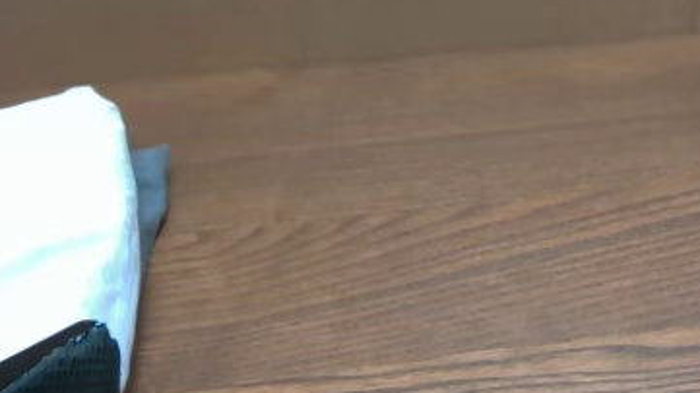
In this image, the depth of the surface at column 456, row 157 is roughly 45.5 centimetres.
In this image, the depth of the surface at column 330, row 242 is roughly 39.0 centimetres.
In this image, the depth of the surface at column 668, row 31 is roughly 59.7 centimetres.
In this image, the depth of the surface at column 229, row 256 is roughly 38.8 centimetres.
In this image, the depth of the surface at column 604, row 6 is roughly 58.0 centimetres.
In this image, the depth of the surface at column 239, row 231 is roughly 40.9 centimetres.
